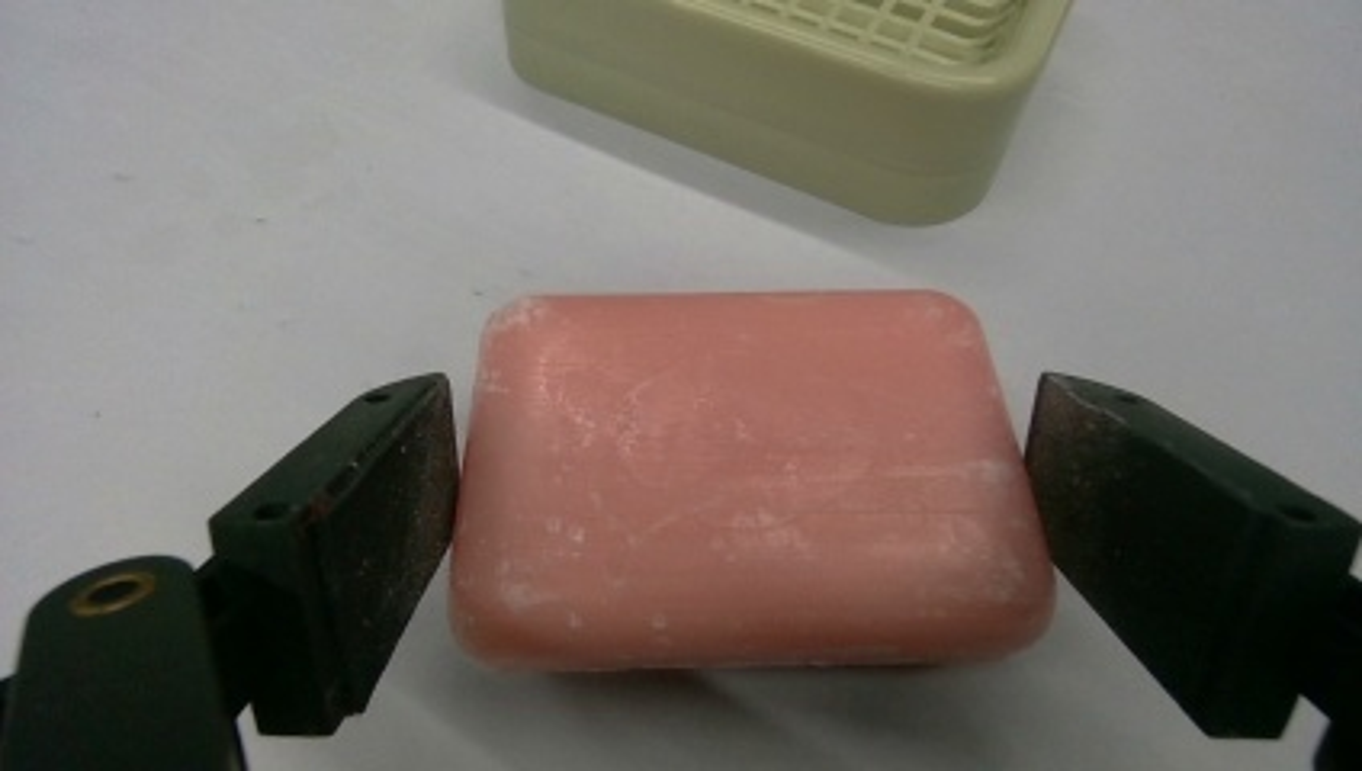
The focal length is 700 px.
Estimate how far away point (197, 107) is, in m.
0.167
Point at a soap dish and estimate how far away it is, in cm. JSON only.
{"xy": [849, 94], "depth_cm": 13.2}
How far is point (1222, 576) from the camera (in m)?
0.064
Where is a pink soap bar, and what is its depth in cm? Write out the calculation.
Pixel: (743, 499)
Edge pixels: (462, 483), (1024, 476)
Span in pixels = sqrt((1024 - 462)^2 + (483 - 476)^2) = 562 px
Actual span: about 6.6 cm
Distance from the camera = focal length * actual span / span in pixels = 700 * 6.6 / 562 = 8.2 cm
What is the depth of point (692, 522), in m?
0.077
